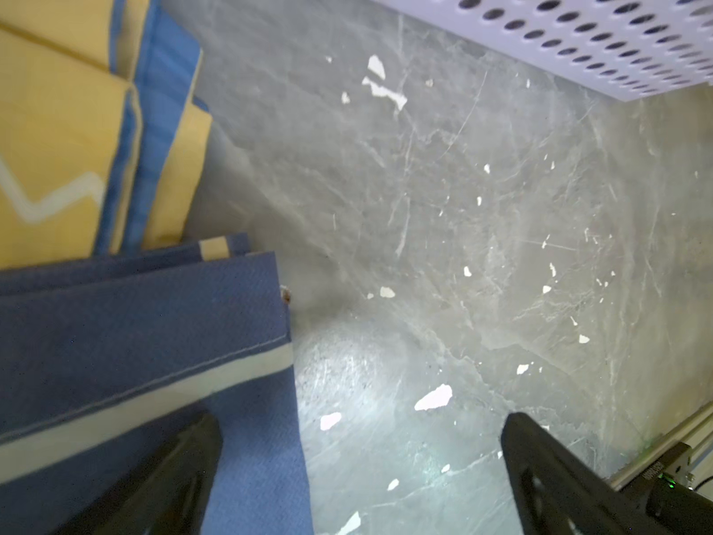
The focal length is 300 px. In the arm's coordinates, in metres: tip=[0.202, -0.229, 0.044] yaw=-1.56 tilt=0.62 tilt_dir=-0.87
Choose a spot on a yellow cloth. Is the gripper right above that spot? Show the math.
Yellow cloth: pixel (22, 108)
Spot straight below the gripper: (313, 376)
Offset right in the picture ≈ -0.075 m
Offset up in the picture ≈ 0.085 m
Picture right, in the arm's axes = (cos(yaw), sin(yaw)) = (cos(-1.56), sin(-1.56)) = (0.011, -1.000)
Picture up, in the arm's axes = (-sin(yaw), cos(yaw)) = (1.000, 0.011)
Move = offset right × picture right + offset up × picture up = -0.075 × (0.011, -1.000) + 0.085 × (1.000, 0.011) = (0.084, 0.076) m
Goal = tip + move = (0.202, -0.229) + (0.084, 0.076) = (0.286, -0.153) m
Distance to move = √(0.084² + 0.076²) = 0.113 m
Lined up (within 0.02 m)? 0.113 ≥ 0.02, so no
